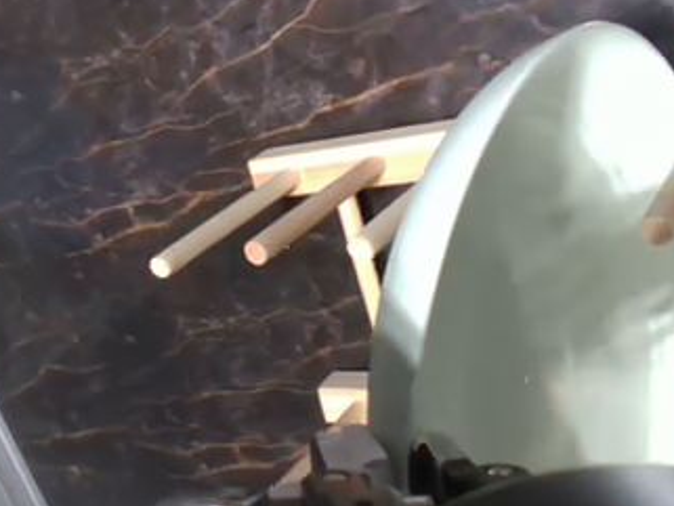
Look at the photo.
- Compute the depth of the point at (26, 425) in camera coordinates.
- Its depth is about 23.1 inches.
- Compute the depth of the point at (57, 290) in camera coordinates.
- Its depth is about 20.6 inches.
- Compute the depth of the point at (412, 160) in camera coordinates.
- Its depth is about 14.9 inches.
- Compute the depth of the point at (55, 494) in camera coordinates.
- Its depth is about 23.8 inches.
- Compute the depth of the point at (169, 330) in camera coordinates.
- Its depth is about 19.8 inches.
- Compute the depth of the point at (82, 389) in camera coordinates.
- Its depth is about 21.7 inches.
